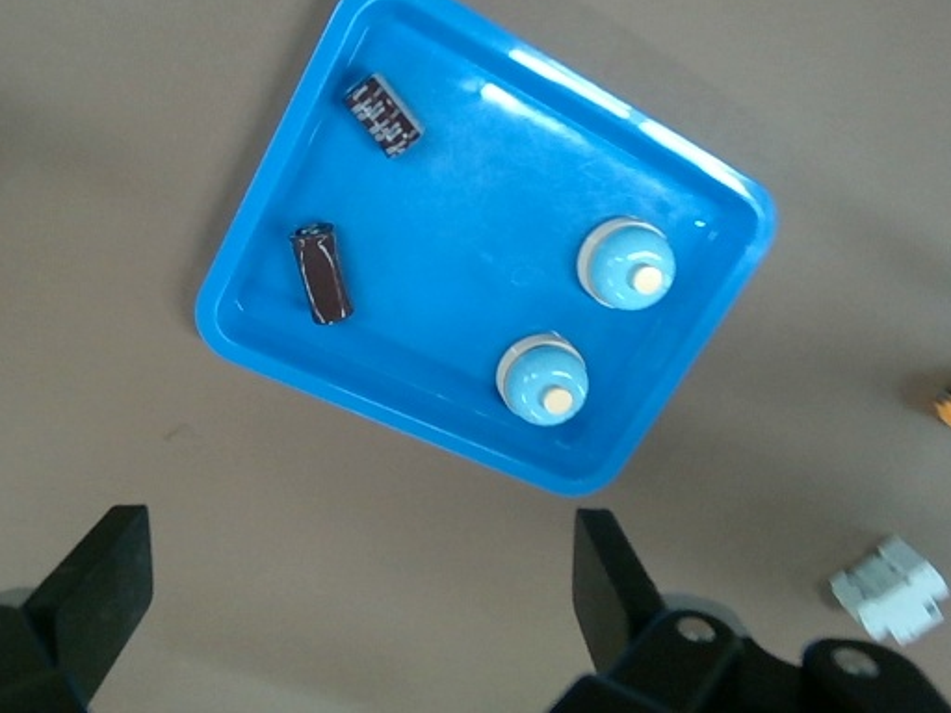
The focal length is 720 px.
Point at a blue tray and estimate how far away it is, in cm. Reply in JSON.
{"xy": [364, 8], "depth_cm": 41.1}
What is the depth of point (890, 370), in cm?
58.1
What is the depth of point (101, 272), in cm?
46.8
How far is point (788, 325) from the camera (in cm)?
55.4
